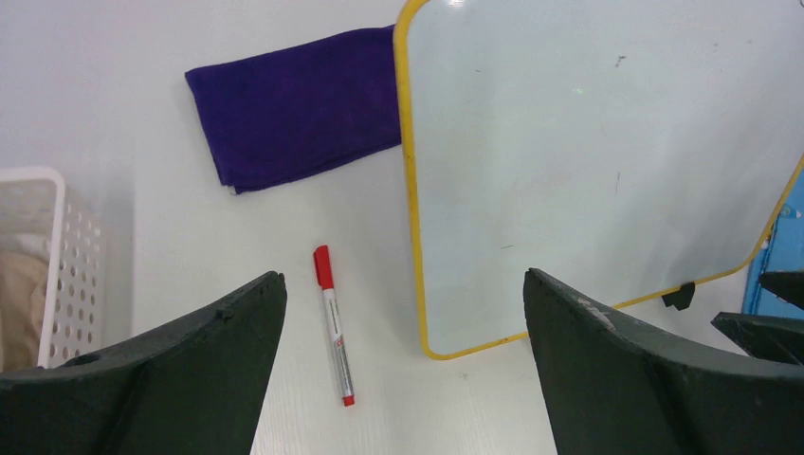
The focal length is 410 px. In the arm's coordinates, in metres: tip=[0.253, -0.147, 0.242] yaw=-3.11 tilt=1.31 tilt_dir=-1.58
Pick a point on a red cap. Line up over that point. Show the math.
Red cap: at (322, 251)
Where the gripper would land: (366, 358)
Offset right in the image ≈ -0.043 m
Offset up in the image ≈ 0.093 m
Image right, in the arm's axes = (cos(yaw), sin(yaw)) = (cos(-3.11), sin(-3.11)) = (-1.000, -0.032)
Image up, in the arm's axes = (-sin(yaw), cos(yaw)) = (0.032, -1.000)
Move = offset right · image right + offset up · image up = -0.043 · (-1.000, -0.032) + 0.093 · (0.032, -1.000) = (0.046, -0.092) m
Target = tip + move = (0.253, -0.147) + (0.046, -0.092) = (0.299, -0.239) m
Length of the move = √(0.046² + (-0.092)²) = 0.103 m
Lined up already (within 0.02 m)? 0.103 ≥ 0.02, so no
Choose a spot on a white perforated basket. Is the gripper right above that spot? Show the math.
White perforated basket: at (43, 210)
Where the gripper would land: (366, 358)
Offset right in the image ≈ -0.262 m
Offset up in the image ≈ 0.104 m
Image right, in the arm's axes = (cos(yaw), sin(yaw)) = (cos(-3.11), sin(-3.11)) = (-1.000, -0.032)
Image up, in the arm's axes = (-sin(yaw), cos(yaw)) = (0.032, -1.000)
Move = offset right · image right + offset up · image up = -0.262 · (-1.000, -0.032) + 0.104 · (0.032, -1.000) = (0.265, -0.096) m
Target = tip + move = (0.253, -0.147) + (0.265, -0.096) = (0.518, -0.243) m
Length of the move = √(0.265² + (-0.096)²) = 0.282 m
Lined up (within 0.02 m)? 0.282 ≥ 0.02, so no
